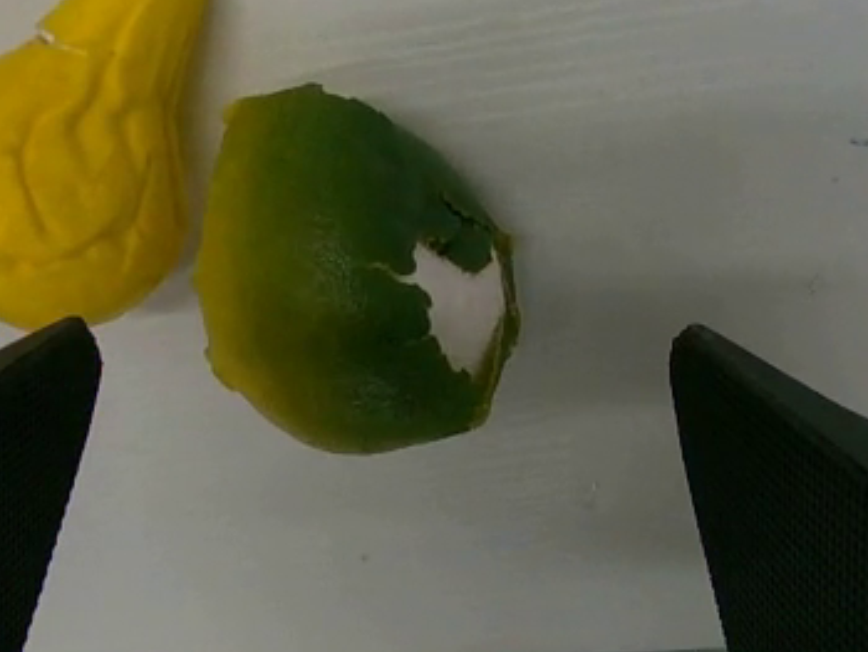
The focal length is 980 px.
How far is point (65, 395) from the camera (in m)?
0.138
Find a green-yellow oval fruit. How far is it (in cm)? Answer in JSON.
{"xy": [353, 268], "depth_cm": 18.2}
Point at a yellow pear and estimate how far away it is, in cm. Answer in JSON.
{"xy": [28, 174], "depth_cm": 18.9}
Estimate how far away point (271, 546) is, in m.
0.280
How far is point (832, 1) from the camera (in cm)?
21.3
